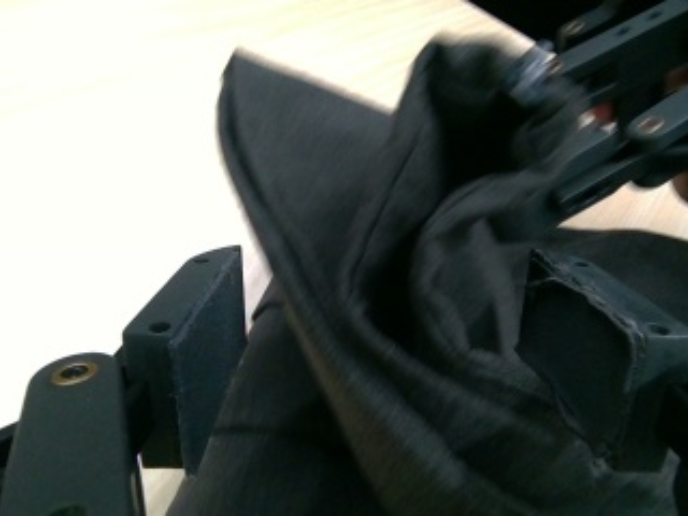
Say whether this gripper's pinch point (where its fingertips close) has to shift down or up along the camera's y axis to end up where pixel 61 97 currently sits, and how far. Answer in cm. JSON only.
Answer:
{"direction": "up", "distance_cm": 9.5}

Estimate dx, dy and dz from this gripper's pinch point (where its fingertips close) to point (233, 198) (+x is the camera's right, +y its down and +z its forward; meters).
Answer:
(-0.066, -0.037, 0.122)

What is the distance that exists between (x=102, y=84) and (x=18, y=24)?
2.99 inches

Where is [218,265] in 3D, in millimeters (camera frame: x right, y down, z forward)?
(-24, 1, 89)

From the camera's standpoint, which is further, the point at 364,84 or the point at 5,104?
the point at 364,84

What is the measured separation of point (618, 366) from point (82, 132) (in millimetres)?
259

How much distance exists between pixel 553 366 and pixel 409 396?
2.7 cm

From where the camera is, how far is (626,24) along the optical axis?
0.499ft

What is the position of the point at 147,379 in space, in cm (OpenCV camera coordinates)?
(-2.8, 1.8, 6.7)

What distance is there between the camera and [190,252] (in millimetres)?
210

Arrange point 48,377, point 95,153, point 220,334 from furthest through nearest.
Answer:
point 95,153, point 220,334, point 48,377

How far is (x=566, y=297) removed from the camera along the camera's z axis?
0.262 feet

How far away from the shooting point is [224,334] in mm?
87

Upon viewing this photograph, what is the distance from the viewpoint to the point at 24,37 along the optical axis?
0.909ft

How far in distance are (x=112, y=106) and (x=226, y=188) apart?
85mm

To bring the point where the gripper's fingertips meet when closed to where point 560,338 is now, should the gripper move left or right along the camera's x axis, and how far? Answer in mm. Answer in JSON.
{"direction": "right", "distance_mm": 28}

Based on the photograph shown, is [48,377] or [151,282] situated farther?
[151,282]

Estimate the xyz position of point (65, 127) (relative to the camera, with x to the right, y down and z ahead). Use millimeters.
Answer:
(-144, -67, 240)

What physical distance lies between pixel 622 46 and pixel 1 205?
25.0 centimetres

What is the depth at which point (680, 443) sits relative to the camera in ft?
0.20

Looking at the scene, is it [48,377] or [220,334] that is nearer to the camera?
[48,377]

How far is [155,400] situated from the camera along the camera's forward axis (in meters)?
0.07

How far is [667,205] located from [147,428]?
1.191ft

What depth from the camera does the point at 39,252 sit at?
194 mm

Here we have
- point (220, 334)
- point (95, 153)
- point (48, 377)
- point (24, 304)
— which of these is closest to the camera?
point (48, 377)

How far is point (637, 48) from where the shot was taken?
0.15 m

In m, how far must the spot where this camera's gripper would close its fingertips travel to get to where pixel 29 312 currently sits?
0.15
